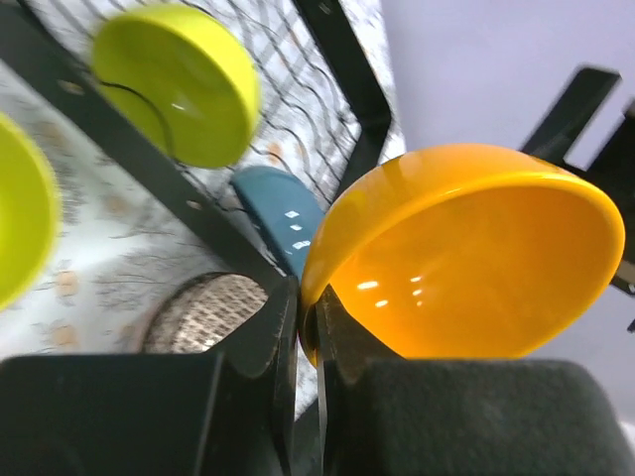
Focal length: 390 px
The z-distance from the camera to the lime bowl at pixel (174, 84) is 10.8 inches.
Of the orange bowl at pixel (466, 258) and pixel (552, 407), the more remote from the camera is the orange bowl at pixel (466, 258).
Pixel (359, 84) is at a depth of 18.3 inches.
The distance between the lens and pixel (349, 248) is 4.3 inches.
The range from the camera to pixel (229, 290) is 10.4 inches.
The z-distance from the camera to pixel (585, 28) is 20.5 inches.
